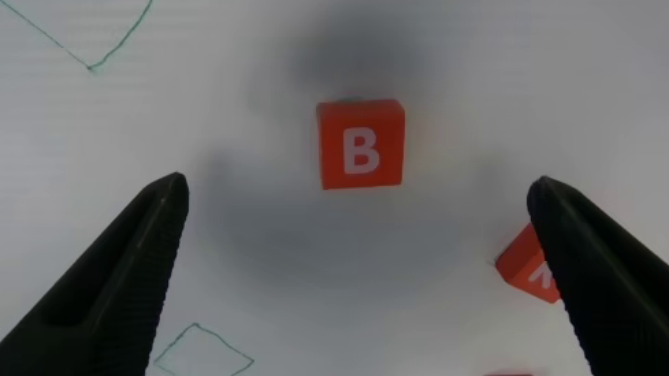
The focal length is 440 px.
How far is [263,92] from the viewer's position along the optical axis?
6.36 inches

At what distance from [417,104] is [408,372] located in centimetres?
15.2

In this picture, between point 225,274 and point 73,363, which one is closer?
point 73,363

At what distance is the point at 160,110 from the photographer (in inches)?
6.31

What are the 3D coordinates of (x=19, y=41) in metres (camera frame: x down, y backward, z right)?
(-0.049, -0.145, -0.105)

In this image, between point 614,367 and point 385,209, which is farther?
point 385,209

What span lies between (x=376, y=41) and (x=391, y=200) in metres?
0.07

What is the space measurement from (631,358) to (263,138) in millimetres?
130

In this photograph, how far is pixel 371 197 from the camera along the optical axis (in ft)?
0.61

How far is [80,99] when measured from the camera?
0.15 m

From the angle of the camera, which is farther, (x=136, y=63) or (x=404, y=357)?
(x=404, y=357)

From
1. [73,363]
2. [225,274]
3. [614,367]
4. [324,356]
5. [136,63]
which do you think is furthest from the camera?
[324,356]

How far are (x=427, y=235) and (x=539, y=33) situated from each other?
91mm

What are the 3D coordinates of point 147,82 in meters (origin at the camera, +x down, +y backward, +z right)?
(-0.037, -0.155, -0.066)

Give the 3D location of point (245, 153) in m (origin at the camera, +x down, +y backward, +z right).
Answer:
(-0.013, -0.172, -0.035)

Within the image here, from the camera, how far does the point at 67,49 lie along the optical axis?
0.484 ft

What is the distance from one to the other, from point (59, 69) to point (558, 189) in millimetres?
162

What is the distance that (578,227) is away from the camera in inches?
4.03

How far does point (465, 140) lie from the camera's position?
0.18m

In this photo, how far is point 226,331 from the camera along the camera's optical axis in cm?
21.4

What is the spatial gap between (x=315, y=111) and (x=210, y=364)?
144 mm

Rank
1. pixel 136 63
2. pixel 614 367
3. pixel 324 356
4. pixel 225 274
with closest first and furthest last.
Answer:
pixel 614 367 → pixel 136 63 → pixel 225 274 → pixel 324 356

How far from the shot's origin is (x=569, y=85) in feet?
0.57
